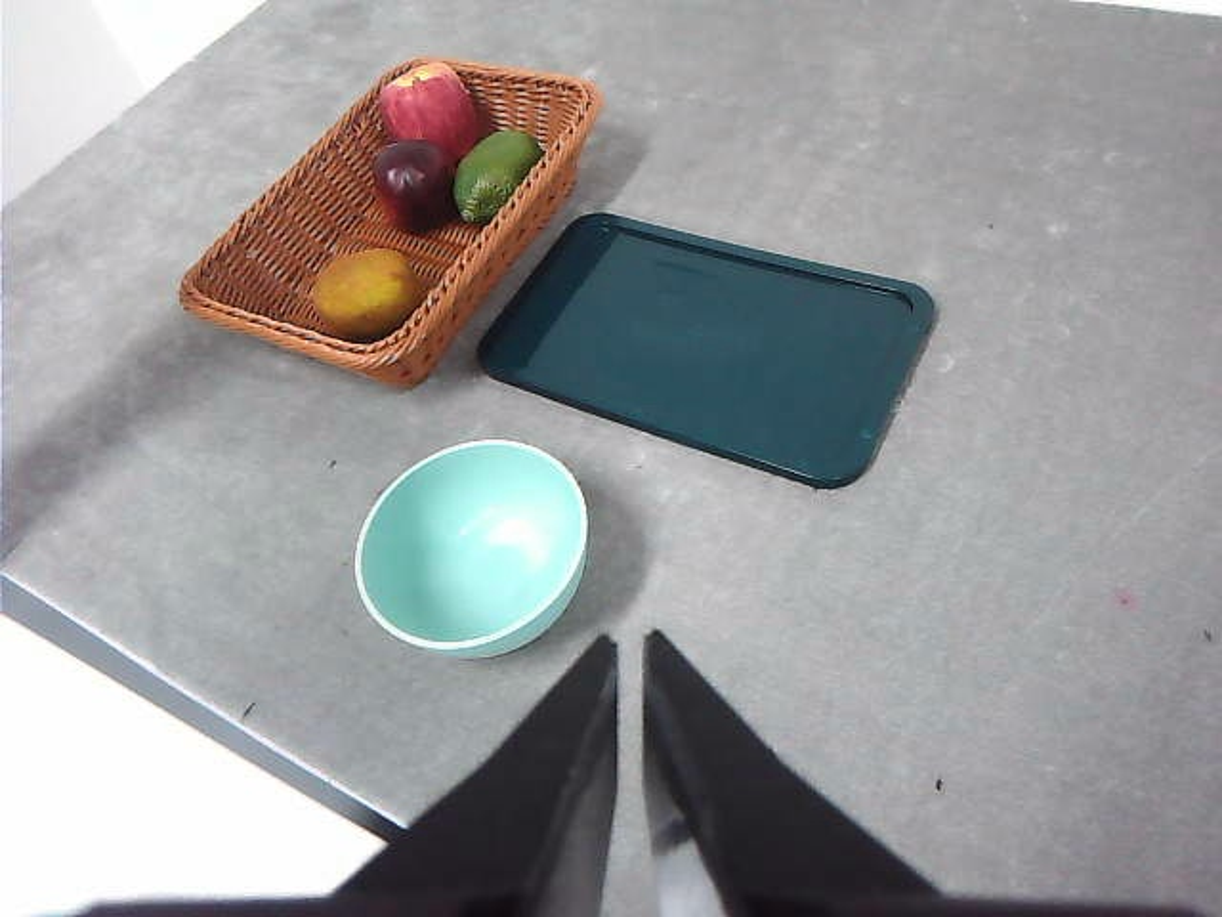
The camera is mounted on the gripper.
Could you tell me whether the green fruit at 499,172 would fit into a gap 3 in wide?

yes

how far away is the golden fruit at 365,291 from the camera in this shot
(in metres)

About 0.559 m from the camera.

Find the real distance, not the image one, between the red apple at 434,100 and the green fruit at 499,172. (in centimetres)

Roughly 9.0 cm.

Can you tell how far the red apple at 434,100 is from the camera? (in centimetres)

The depth is 63.5 cm.

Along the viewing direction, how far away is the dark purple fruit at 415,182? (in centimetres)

Somewhere near 60.7 cm.

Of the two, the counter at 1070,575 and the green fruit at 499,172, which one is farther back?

The green fruit is further away.

